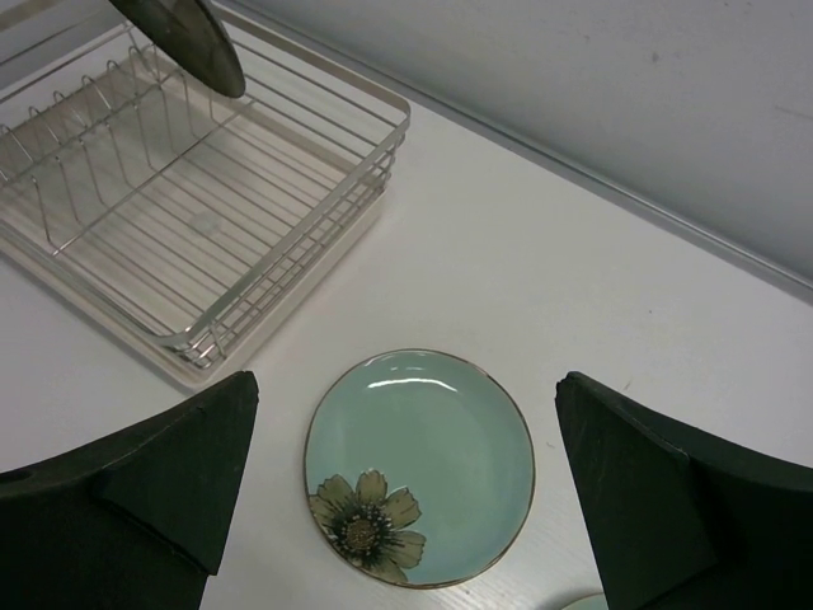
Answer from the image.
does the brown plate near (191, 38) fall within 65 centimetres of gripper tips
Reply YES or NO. YES
